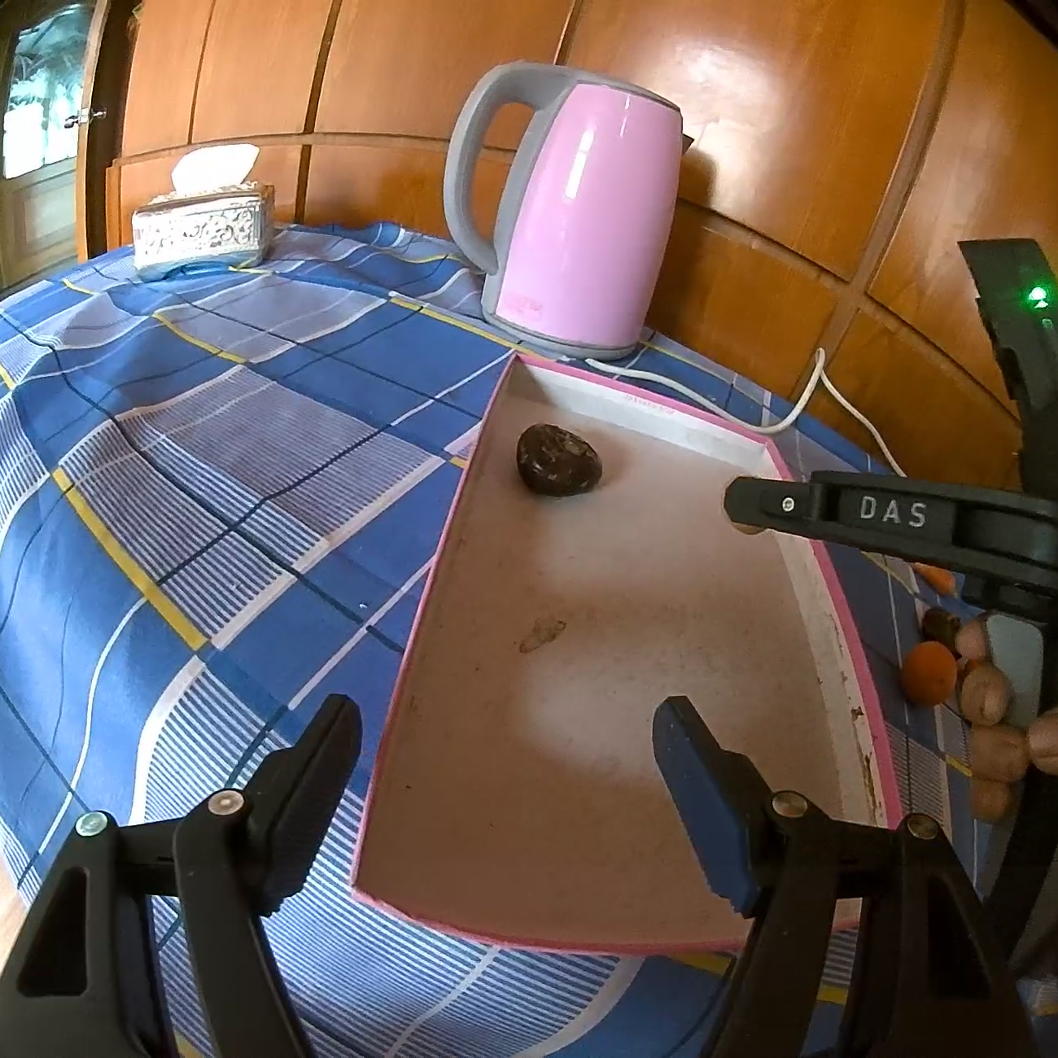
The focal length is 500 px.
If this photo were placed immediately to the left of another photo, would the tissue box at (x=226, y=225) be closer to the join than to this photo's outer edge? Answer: no
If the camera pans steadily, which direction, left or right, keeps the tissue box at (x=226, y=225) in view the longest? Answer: left
